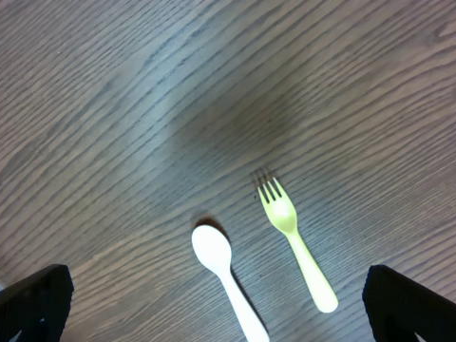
The yellow utensil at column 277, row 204 is positioned to the gripper's right.
The forward offset of the yellow utensil from the gripper's fingertips along the approach axis is 17 centimeters.
